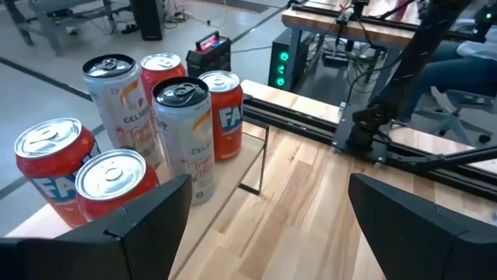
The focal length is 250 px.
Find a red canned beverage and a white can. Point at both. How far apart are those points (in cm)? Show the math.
Red canned beverage: pixel (221, 81), depth: about 32.7 cm
White can: pixel (182, 96), depth: about 24.1 cm
Gap across the image: about 4.5 cm
Depth gap = 32.7 - 24.1 = 8.6 cm
Distance = sqrt(gap across the image^2 + depth gap^2) = sqrt(4.5^2 + 8.6^2) = 9.7 cm
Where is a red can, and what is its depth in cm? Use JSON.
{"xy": [56, 145], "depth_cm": 22.8}
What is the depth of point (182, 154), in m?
0.264
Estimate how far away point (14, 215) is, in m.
1.386
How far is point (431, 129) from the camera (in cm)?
182.9
